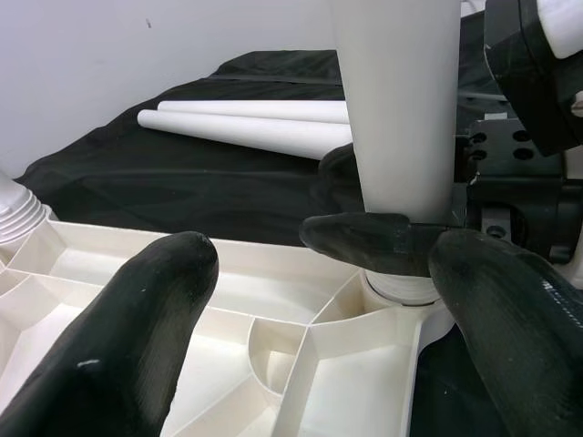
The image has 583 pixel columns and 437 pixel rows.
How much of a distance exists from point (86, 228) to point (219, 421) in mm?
205

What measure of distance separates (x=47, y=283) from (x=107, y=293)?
9.59 inches

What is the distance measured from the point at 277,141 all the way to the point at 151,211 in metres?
0.139

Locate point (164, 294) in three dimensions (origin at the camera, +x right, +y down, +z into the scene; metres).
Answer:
(-0.026, 0.015, 0.071)

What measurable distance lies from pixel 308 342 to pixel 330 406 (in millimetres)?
31

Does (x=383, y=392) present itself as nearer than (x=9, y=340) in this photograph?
Yes

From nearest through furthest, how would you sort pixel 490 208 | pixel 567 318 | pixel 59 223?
pixel 567 318 < pixel 490 208 < pixel 59 223

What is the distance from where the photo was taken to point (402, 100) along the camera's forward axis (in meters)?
0.120

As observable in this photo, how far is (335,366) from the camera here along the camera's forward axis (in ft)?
0.623

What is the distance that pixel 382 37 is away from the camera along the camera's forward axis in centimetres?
10.9

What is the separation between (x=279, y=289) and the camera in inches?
9.50

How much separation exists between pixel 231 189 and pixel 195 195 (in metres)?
0.037

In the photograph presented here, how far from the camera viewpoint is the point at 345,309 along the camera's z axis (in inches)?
7.95

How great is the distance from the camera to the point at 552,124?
0.359ft

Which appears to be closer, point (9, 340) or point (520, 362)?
point (520, 362)

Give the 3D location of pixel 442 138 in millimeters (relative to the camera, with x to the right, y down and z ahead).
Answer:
(52, -28, 132)

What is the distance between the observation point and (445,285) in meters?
0.090

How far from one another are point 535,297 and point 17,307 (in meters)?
0.307

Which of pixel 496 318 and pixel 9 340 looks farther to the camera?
pixel 9 340

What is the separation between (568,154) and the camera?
127 millimetres

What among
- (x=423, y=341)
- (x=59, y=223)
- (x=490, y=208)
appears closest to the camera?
(x=490, y=208)

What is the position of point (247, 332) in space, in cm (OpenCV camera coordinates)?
(-2.8, 6.4, 20.6)

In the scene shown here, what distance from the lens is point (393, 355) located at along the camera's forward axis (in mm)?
187
